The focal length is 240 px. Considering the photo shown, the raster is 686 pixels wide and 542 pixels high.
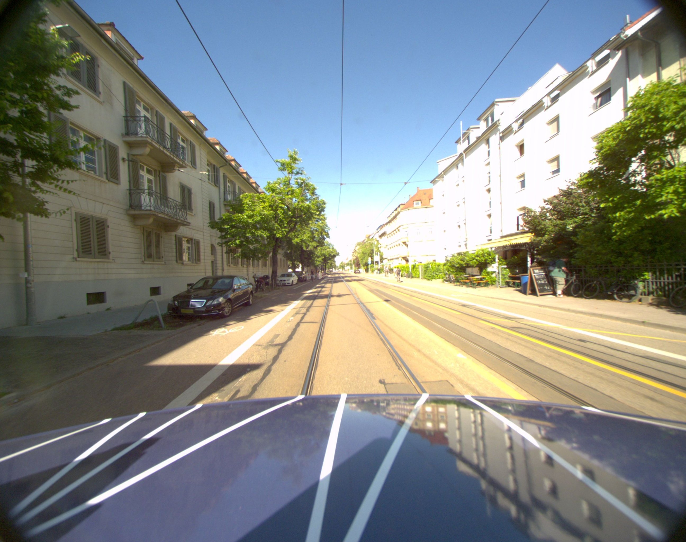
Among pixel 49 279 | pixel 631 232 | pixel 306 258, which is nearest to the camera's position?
pixel 631 232

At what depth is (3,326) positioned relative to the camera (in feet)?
22.2

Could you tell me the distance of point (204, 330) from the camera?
7455 millimetres

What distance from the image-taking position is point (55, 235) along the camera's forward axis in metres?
8.12

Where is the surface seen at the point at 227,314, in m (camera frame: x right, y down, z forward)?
(-4.21, 1.48, 8.67)

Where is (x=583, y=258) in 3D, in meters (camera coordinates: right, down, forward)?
(10.09, -0.66, 10.18)

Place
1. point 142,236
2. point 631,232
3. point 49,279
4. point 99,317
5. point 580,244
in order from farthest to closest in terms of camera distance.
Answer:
point 142,236 > point 580,244 > point 99,317 > point 49,279 > point 631,232

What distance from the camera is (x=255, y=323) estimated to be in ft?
26.3

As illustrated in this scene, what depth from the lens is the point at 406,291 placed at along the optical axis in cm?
1659

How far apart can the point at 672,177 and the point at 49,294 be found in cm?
1798

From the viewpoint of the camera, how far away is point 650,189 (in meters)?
6.85

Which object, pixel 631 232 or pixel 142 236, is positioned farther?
pixel 142 236

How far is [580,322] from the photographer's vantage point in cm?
720

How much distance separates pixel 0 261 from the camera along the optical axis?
6793mm

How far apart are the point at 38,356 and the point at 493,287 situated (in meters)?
20.0

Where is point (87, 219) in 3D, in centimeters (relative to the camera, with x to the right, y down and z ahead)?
(-975, -205, 914)

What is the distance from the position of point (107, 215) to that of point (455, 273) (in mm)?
22504

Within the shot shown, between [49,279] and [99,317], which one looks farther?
[99,317]

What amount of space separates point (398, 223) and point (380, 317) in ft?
191

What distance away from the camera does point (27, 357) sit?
5.08 meters

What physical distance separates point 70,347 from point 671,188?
15360mm

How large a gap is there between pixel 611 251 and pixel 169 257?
2039 centimetres

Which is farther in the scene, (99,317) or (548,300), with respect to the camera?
(548,300)
